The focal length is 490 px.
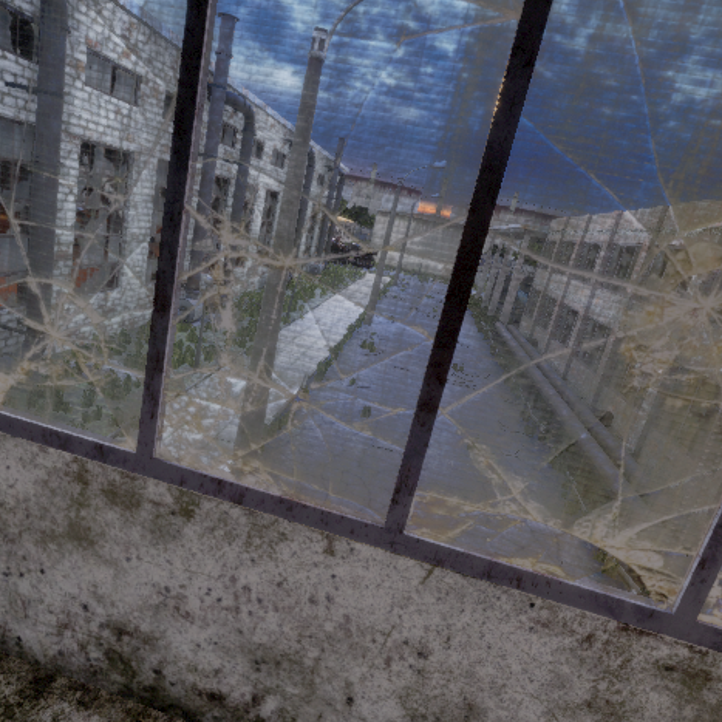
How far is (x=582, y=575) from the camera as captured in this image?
1104 cm

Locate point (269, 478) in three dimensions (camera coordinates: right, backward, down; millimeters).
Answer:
(-2215, -11783, 2776)

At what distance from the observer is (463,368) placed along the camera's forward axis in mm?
25166

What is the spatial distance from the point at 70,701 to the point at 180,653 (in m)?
0.40

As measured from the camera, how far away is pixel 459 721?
1.42m

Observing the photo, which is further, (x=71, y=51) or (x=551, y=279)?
(x=551, y=279)

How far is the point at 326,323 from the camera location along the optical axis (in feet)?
95.2

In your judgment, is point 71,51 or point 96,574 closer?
point 96,574

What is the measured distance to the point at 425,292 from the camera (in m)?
54.4

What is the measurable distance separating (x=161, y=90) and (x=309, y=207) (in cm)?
2662

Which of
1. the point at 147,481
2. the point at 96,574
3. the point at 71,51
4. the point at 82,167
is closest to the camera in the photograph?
the point at 147,481

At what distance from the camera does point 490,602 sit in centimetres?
131

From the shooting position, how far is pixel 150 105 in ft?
57.2

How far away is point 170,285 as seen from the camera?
1222 millimetres

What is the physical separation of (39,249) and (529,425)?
16.7m

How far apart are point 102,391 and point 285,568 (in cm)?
1420

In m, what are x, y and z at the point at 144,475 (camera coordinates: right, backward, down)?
(-0.62, -1.37, 0.32)

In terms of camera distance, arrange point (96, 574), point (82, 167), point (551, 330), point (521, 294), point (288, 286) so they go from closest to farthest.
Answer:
point (96, 574)
point (551, 330)
point (288, 286)
point (521, 294)
point (82, 167)

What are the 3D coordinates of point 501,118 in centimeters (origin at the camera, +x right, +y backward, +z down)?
(29, -103, -51)

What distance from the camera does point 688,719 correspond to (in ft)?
4.33

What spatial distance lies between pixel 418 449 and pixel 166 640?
1004 mm

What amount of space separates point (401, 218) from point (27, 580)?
75.2 metres

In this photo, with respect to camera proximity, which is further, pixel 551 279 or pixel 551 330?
pixel 551 279
